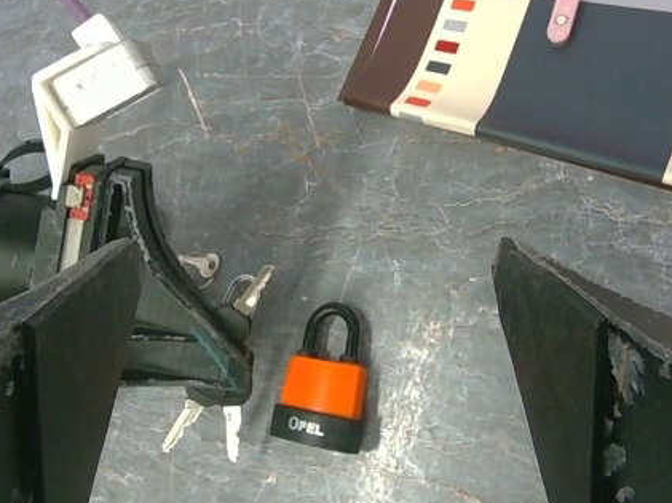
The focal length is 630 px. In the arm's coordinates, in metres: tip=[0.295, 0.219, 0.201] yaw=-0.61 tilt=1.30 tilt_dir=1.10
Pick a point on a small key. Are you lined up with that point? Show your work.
Small key: pixel (192, 409)
Where the gripper would land if it went straight down: (493, 348)
Error right in the picture: about -0.163 m
Error up in the picture: about -0.025 m
Picture right, in the arm's axes = (cos(yaw), sin(yaw)) = (cos(-0.61), sin(-0.61)) = (0.820, -0.573)
Picture up, in the arm's axes = (-sin(yaw), cos(yaw)) = (0.573, 0.820)
Move = error right * picture right + error up * picture up = -0.163 * (0.820, -0.573) + (-0.025) * (0.573, 0.820) = (-0.148, 0.073) m
Target = tip + move = (0.295, 0.219) + (-0.148, 0.073) = (0.147, 0.292) m
Length of the move = sqrt((-0.148)^2 + 0.073^2) = 0.165 m
Lined up (within 0.02 m)? 0.165 >= 0.02, so no
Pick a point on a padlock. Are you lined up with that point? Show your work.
Padlock: pixel (320, 409)
Where the gripper would land if it went straight down: (493, 348)
Error right in the picture: about -0.083 m
Error up in the picture: about -0.026 m
Picture right, in the arm's axes = (cos(yaw), sin(yaw)) = (cos(-0.61), sin(-0.61)) = (0.820, -0.573)
Picture up, in the arm's axes = (-sin(yaw), cos(yaw)) = (0.573, 0.820)
Move = error right * picture right + error up * picture up = -0.083 * (0.820, -0.573) + (-0.026) * (0.573, 0.820) = (-0.083, 0.026) m
Target = tip + move = (0.295, 0.219) + (-0.083, 0.026) = (0.212, 0.245) m
Length of the move = sqrt((-0.083)^2 + 0.026^2) = 0.087 m
Lined up (within 0.02 m)? 0.087 >= 0.02, so no
